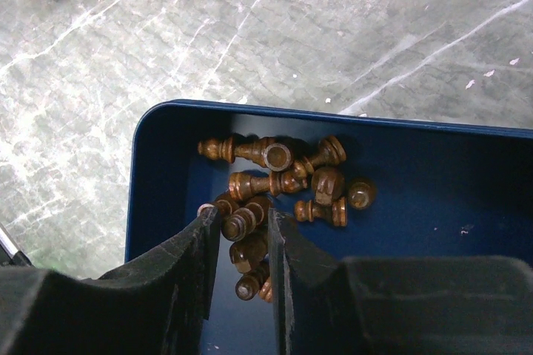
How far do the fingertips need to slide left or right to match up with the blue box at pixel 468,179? Right: 10.8 centimeters.
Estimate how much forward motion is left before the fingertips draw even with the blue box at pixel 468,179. 1.6 centimeters.
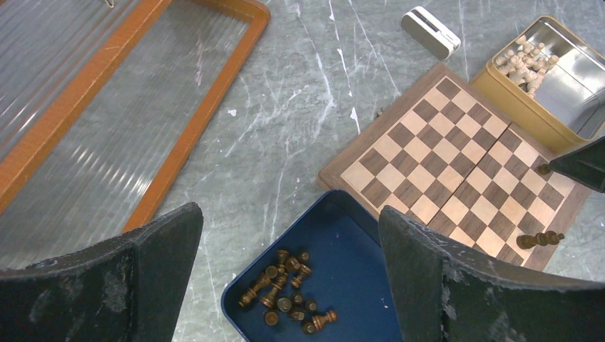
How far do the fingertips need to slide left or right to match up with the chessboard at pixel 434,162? Right: 18.6 centimeters.
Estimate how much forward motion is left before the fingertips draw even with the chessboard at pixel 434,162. 19.9 centimeters.
